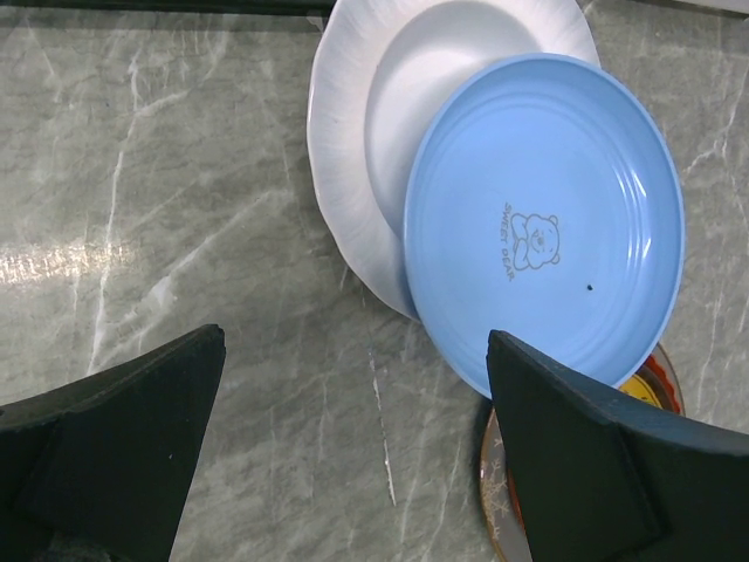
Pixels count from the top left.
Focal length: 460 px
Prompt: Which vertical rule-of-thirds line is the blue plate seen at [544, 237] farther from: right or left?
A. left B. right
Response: A

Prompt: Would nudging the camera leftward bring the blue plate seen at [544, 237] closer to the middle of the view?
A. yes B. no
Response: B

